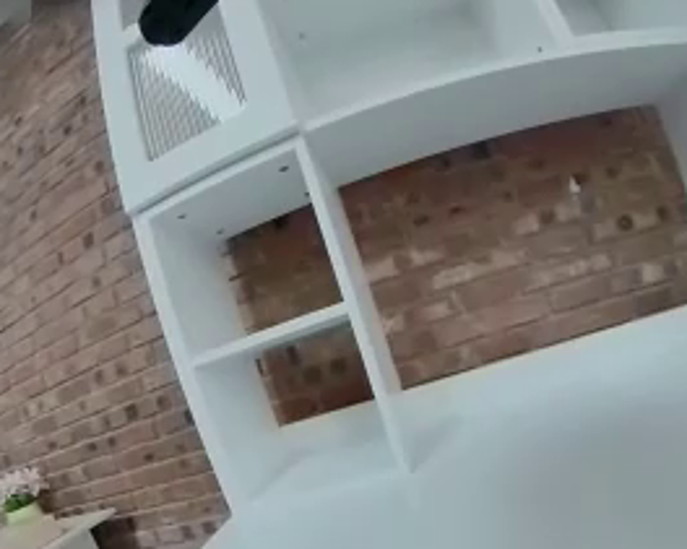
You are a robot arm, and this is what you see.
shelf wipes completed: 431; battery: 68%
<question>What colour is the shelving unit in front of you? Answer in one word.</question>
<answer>White</answer>
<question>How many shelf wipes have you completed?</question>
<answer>431 shelf wipes</answer>
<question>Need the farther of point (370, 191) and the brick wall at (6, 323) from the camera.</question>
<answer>the brick wall at (6, 323)</answer>
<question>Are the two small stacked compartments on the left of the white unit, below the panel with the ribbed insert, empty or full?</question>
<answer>They are empty.</answer>
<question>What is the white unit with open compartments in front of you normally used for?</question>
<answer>It is normally used for storing and displaying things.</answer>
